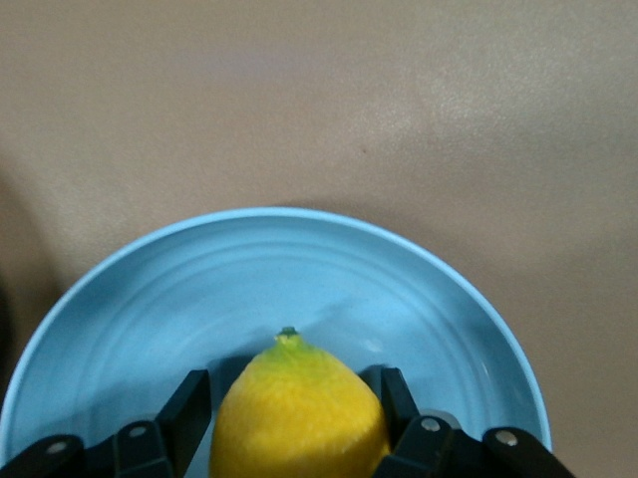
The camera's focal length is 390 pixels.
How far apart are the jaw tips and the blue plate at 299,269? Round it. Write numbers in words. Five centimetres.
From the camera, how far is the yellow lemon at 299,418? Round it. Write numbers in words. Eleven centimetres.
